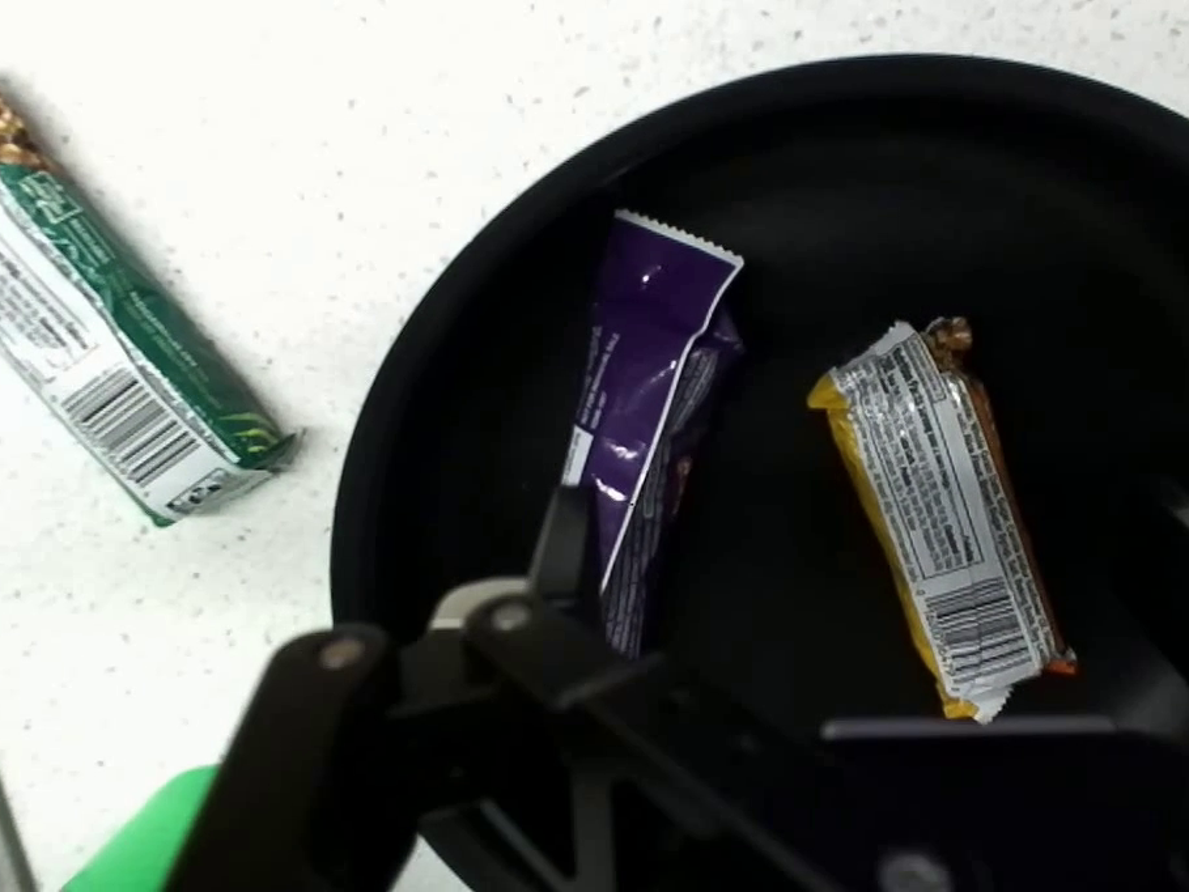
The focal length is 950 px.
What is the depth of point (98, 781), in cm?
33.9
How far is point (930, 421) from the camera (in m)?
0.262
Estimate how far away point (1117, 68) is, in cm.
25.9
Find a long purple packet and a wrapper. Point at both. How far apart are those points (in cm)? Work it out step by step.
Long purple packet: at (665, 347), depth ≈ 24.7 cm
Wrapper: at (904, 403), depth ≈ 26.3 cm
Difference in the image plane ≈ 6.7 cm
Depth difference = 26.3 - 24.7 = 1.6 cm
Total distance = sqrt(difference in the image plane^2 + depth difference^2) = sqrt(6.7^2 + 1.6^2) = 6.9 cm
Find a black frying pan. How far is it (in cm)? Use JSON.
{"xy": [926, 187], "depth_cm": 26.5}
